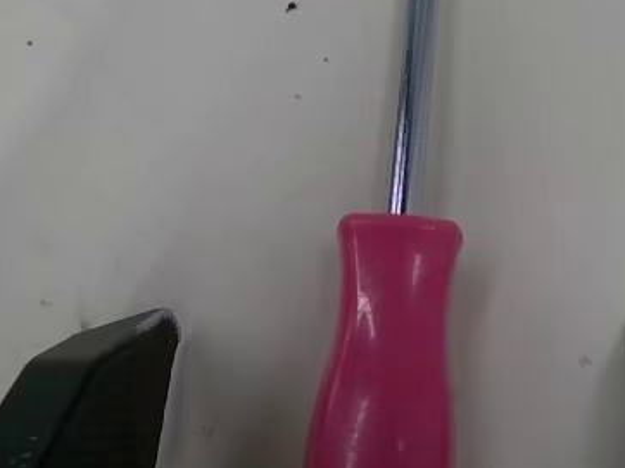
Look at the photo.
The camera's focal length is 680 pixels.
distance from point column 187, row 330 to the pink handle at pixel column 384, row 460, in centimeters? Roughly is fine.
4 cm
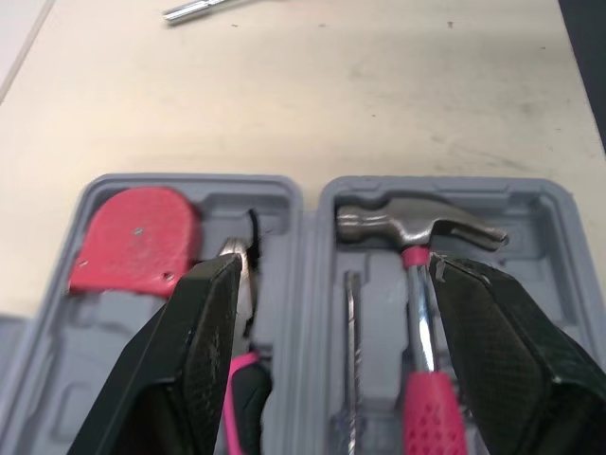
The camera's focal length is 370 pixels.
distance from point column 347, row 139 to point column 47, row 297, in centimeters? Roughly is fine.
18 cm
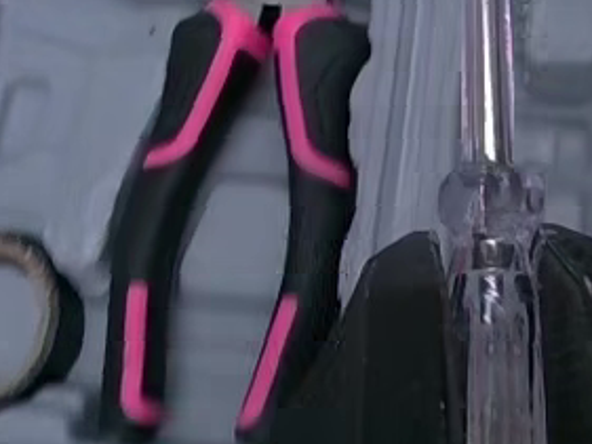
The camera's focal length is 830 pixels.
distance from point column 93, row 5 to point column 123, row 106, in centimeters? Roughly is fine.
4 cm
